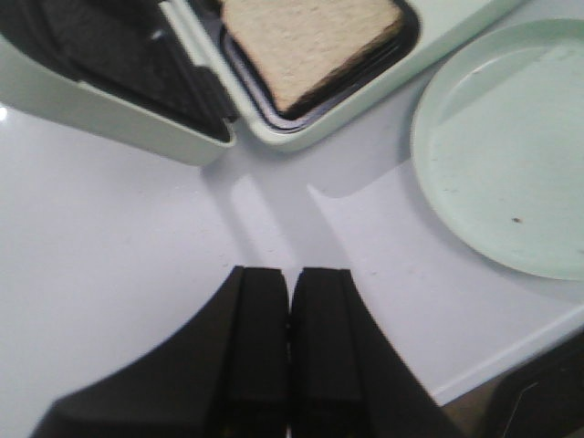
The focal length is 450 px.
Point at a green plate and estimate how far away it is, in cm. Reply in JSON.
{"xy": [497, 132], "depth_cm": 33.5}
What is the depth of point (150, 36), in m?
0.319
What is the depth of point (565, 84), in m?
0.327
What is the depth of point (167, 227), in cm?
41.6
